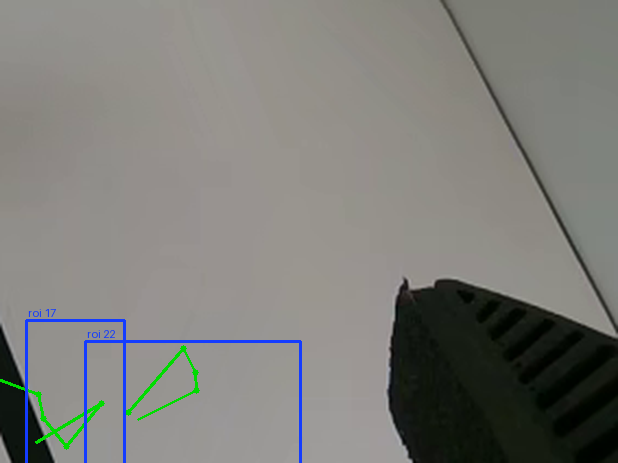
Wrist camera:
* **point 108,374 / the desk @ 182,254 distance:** 71 mm
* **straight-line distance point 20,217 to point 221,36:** 151 mm
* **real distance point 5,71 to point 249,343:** 186 mm
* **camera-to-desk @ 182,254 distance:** 423 mm
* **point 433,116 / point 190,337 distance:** 188 mm
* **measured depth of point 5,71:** 423 mm
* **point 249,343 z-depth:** 420 mm
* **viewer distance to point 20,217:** 402 mm
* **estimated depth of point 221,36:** 469 mm
